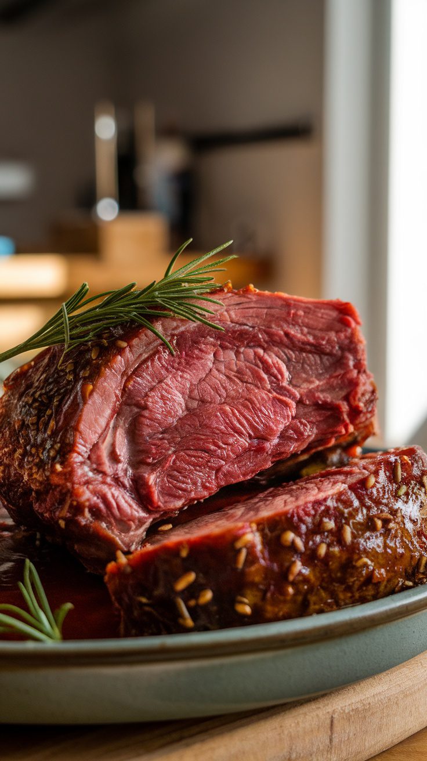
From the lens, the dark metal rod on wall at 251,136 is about 3.59 m away.
